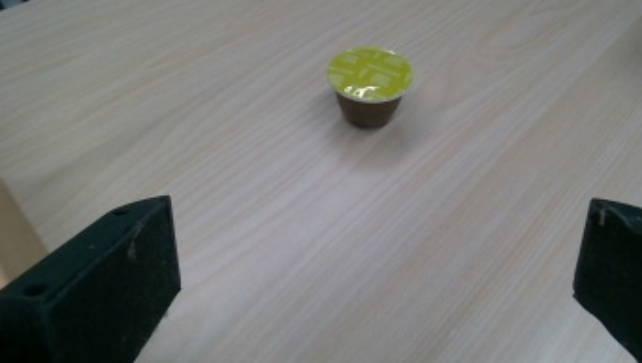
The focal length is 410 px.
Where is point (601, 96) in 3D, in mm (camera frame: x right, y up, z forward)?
(205, 62, 288)

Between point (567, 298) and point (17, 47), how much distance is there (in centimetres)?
43.6

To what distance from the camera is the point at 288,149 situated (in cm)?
26.6

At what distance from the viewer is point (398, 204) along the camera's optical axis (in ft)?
0.78

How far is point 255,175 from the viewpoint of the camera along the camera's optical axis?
0.25 meters

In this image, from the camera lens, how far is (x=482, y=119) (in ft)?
0.91

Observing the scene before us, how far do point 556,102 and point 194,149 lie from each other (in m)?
0.25

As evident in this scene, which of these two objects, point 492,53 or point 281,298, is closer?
point 281,298

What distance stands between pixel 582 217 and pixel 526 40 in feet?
0.58

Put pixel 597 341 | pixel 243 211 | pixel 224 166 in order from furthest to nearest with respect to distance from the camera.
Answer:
1. pixel 224 166
2. pixel 243 211
3. pixel 597 341

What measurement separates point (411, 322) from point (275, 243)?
0.08m

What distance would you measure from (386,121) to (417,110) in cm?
2.8

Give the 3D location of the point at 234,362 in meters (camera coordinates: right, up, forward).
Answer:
(-0.039, -0.082, 0.186)

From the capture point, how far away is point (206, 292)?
0.680 ft

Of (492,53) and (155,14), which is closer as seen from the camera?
(492,53)

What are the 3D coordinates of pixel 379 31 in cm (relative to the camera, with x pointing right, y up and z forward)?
(5.0, 12.7, 34.6)

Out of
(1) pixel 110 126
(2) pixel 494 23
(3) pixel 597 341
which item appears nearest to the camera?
(3) pixel 597 341

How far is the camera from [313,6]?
1.221 ft

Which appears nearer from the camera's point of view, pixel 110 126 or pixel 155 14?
pixel 110 126

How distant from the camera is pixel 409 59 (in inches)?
12.62

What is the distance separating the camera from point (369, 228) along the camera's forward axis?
227 millimetres

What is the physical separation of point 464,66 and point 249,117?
16.9 centimetres

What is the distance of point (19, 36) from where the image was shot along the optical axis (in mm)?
358
